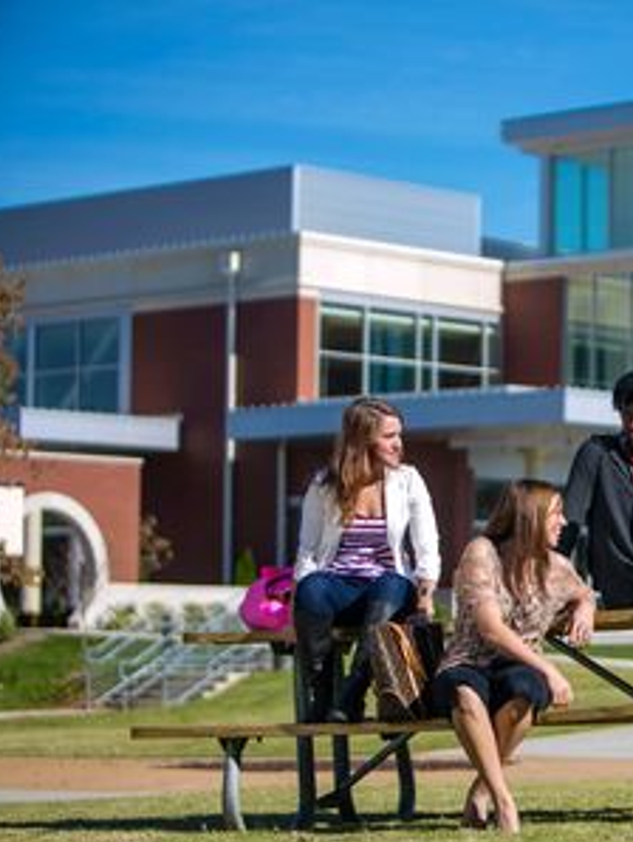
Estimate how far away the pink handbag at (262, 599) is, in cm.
1375.8
